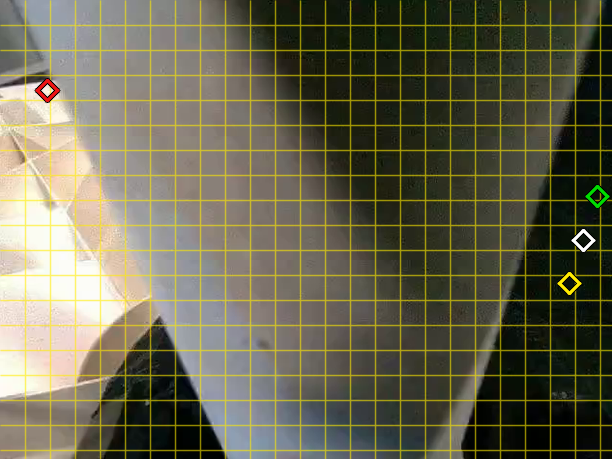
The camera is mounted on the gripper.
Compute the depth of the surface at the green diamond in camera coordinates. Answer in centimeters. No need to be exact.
27cm
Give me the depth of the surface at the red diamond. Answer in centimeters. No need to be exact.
48cm
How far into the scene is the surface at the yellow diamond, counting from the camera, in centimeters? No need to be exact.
21cm
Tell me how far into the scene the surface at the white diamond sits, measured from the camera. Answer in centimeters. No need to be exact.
24cm
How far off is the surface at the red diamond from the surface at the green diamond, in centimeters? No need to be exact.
58cm
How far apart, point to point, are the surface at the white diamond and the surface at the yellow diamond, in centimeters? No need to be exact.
4cm
